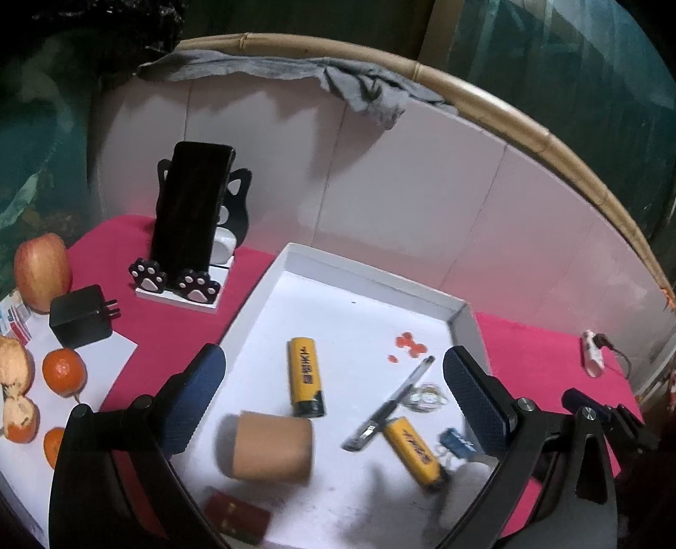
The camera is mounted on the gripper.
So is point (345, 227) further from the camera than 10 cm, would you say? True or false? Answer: true
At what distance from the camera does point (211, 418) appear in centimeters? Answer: Maybe 16.8 cm.
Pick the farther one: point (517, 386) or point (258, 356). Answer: Point (517, 386) is the farther one.
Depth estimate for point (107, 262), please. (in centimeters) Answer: Close to 24.3 cm.
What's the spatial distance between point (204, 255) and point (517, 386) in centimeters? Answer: Somewhere around 42.1 cm.
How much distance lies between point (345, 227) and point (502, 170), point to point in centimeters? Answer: It's about 22.0 cm.
